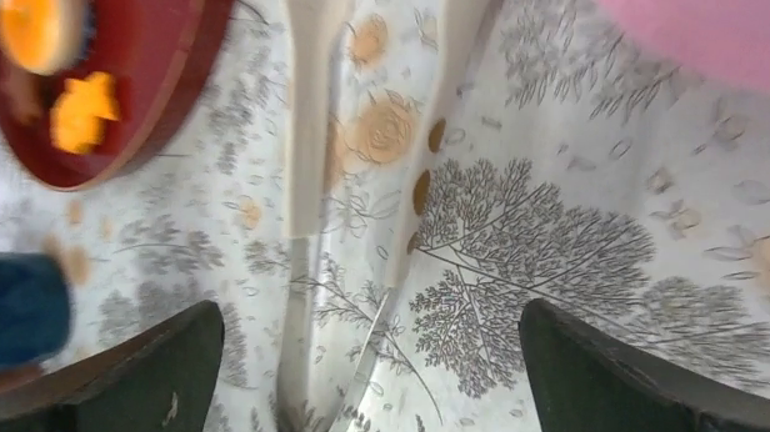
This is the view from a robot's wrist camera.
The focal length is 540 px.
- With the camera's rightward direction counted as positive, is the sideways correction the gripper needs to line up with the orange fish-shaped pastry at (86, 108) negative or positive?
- negative
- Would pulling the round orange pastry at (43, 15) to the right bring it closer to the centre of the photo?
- yes
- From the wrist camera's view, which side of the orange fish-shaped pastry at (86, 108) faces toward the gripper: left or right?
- right
